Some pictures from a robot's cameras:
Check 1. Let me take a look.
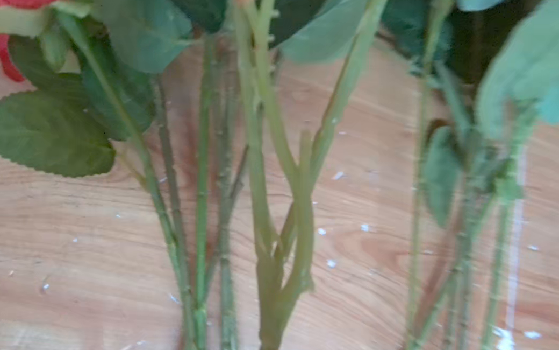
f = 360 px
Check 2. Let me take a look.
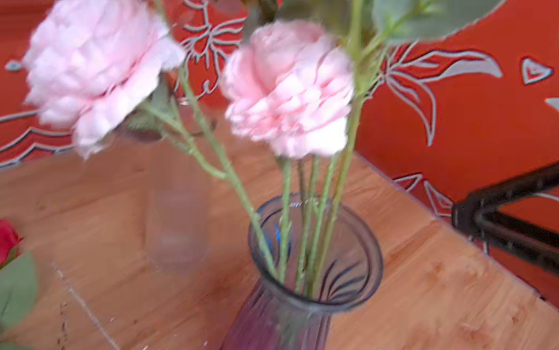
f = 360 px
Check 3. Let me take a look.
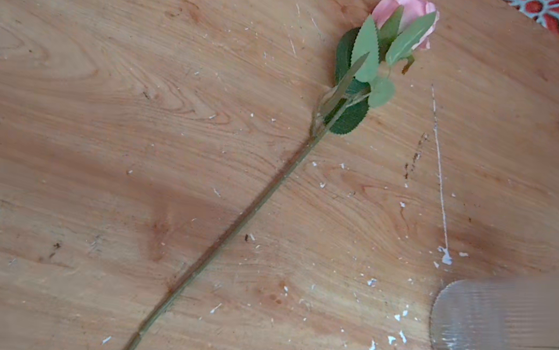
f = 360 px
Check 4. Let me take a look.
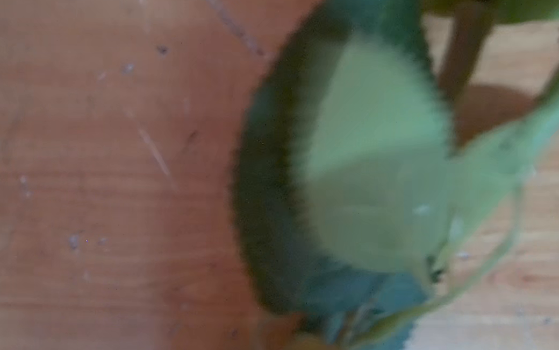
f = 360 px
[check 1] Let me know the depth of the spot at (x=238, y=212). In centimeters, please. Around 19.5cm.
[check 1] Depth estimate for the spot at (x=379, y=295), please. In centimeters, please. Around 21.3cm.
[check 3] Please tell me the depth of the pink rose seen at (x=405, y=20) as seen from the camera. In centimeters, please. Around 34.5cm.
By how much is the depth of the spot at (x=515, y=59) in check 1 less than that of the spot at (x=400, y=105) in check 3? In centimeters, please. 18.0cm.
